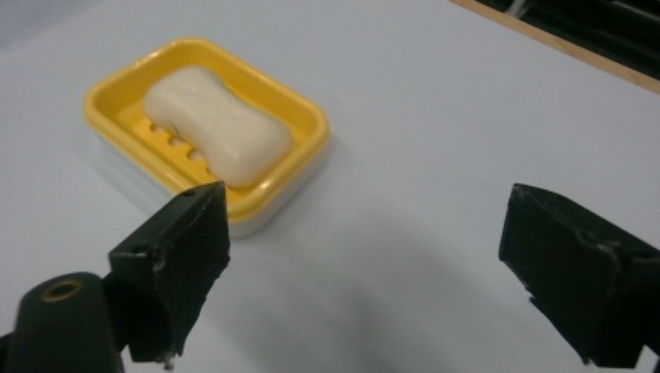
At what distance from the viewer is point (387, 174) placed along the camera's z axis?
23.7cm

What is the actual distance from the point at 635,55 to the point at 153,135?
2.264m

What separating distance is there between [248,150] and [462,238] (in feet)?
0.455

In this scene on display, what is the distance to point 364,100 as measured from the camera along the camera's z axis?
27.2 centimetres

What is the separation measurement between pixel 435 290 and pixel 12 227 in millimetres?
239

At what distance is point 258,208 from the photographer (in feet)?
0.583

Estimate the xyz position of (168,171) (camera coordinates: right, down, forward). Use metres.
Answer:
(-0.084, -0.008, 0.180)

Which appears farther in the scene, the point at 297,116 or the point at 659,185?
the point at 659,185

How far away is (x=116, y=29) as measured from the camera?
289mm

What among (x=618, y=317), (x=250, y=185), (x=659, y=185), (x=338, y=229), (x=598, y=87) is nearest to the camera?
(x=618, y=317)

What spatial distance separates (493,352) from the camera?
7.16 inches

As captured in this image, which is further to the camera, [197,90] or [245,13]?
[245,13]

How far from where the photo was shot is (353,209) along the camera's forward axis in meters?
0.220

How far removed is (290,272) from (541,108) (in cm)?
24.5

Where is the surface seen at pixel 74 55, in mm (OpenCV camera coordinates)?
(-198, -102, 269)

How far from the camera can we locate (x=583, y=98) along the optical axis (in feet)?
0.983

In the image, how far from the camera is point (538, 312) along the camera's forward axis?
0.196 metres

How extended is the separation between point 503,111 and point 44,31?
37.6 centimetres

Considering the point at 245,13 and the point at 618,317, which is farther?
the point at 245,13

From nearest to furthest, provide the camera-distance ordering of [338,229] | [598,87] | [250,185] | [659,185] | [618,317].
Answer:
[618,317] < [250,185] < [338,229] < [659,185] < [598,87]

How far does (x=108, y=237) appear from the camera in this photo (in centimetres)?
19.5

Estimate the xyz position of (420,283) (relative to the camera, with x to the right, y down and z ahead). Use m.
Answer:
(0.052, 0.055, 0.198)

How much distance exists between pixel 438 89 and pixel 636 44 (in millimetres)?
2059
